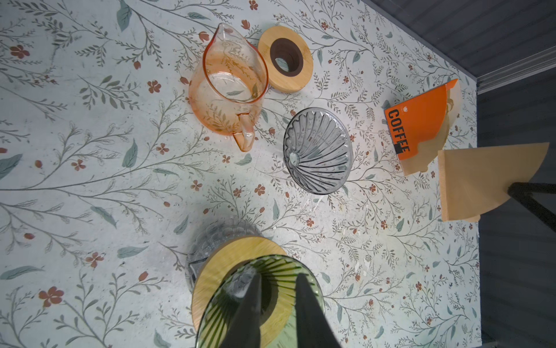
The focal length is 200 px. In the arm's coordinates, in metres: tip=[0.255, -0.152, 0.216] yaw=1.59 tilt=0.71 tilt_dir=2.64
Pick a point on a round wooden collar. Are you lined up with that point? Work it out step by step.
Round wooden collar: at (242, 249)
Going straight down, the gripper lands at: (235, 246)
Offset right in the image ≈ 0.007 m
Offset up in the image ≈ -0.003 m
Image right, in the arm's axes = (cos(yaw), sin(yaw)) = (cos(1.59), sin(1.59)) = (-0.019, 1.000)
Image up, in the arm's axes = (-sin(yaw), cos(yaw)) = (-1.000, -0.019)
Move = offset right * image right + offset up * image up = 0.007 * (-0.019, 1.000) + (-0.003) * (-1.000, -0.019) = (0.003, 0.007) m
New position = tip + move = (0.255, -0.152) + (0.003, 0.007) = (0.258, -0.145) m
Distance to move = sqrt(0.003^2 + 0.007^2) = 0.008 m
Lined up (within 0.02 m)? 0.008 < 0.02, so yes
